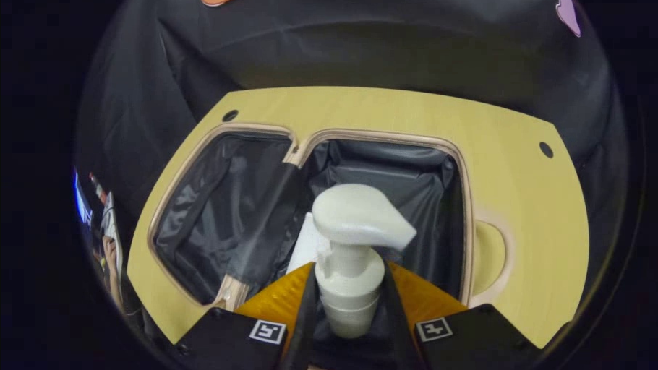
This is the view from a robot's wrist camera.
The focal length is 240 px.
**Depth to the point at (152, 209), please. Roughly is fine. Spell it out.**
Sixteen inches.

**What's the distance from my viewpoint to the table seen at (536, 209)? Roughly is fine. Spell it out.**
Eleven inches.

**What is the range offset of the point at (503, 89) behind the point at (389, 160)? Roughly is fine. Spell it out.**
Five inches.

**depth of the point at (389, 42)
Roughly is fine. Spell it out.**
Seventeen inches.

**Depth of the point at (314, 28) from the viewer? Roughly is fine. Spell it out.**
Sixteen inches.

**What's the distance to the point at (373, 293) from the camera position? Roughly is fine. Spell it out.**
Four inches.

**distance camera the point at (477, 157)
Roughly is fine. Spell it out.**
Fourteen inches.

